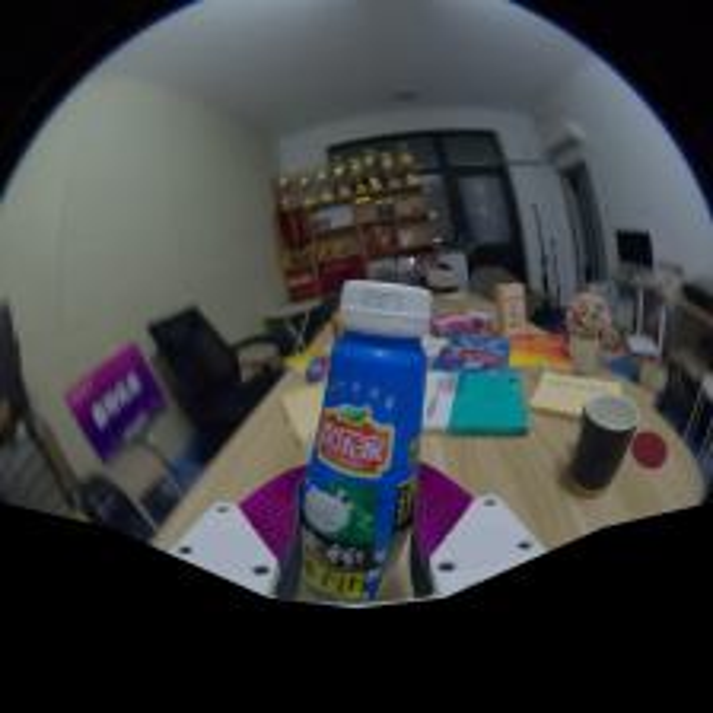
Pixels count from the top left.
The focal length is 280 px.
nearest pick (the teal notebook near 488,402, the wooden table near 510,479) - the wooden table
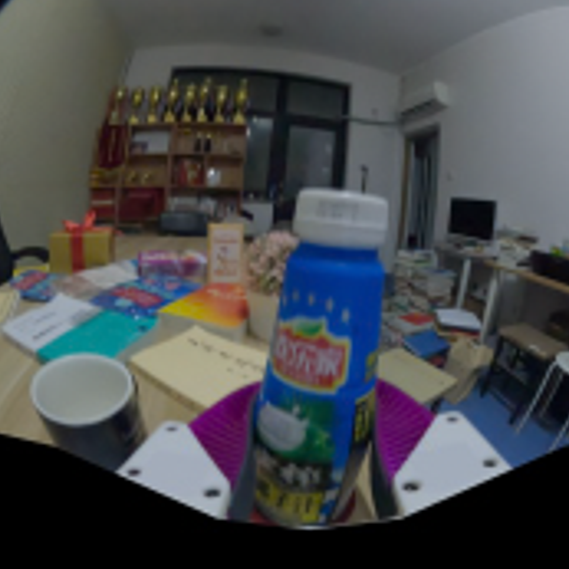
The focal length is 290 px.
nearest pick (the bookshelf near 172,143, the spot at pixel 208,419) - the spot at pixel 208,419
